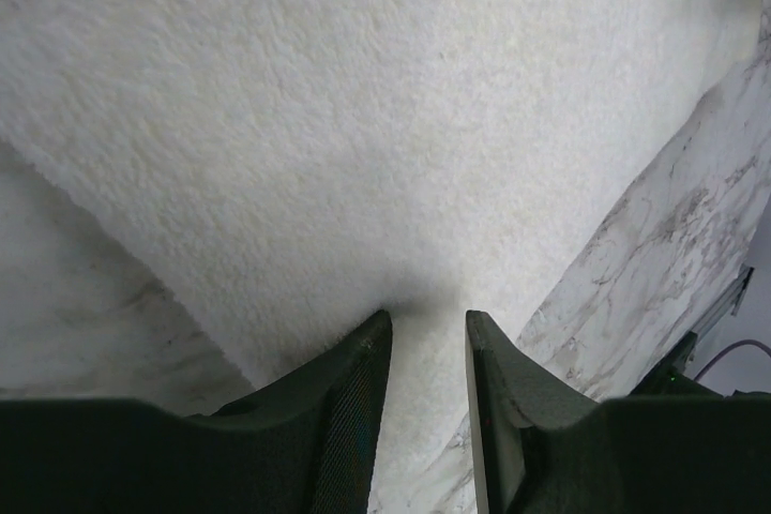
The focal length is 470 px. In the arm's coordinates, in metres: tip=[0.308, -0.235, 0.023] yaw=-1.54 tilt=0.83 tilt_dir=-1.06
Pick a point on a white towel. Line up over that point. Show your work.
White towel: at (348, 157)
Going straight down, the gripper lands at: (423, 319)
Offset right in the picture ≈ -0.020 m
Offset up in the picture ≈ 0.057 m
Picture right, in the arm's axes = (cos(yaw), sin(yaw)) = (cos(-1.54), sin(-1.54)) = (0.031, -1.000)
Picture up, in the arm's axes = (-sin(yaw), cos(yaw)) = (1.000, 0.031)
Move = offset right × picture right + offset up × picture up = -0.020 × (0.031, -1.000) + 0.057 × (1.000, 0.031) = (0.056, 0.022) m
Goal = tip + move = (0.308, -0.235) + (0.056, 0.022) = (0.364, -0.213) m
Length of the move = √(0.056² + 0.022²) = 0.060 m
Already lined up (within 0.02 m)? 0.060 ≥ 0.02, so no
